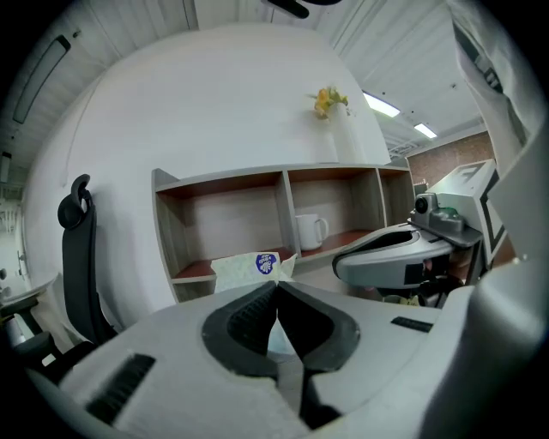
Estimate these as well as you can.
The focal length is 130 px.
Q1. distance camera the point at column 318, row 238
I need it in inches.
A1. around 12.6 in

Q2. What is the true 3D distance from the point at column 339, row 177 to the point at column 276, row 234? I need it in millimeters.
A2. around 300 mm

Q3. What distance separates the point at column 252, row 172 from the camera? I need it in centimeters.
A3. around 26.8 cm

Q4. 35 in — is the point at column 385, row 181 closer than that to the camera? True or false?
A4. true

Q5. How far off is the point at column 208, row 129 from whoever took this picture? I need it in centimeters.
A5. around 37.2 cm

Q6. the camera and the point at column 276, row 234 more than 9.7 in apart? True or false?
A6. true

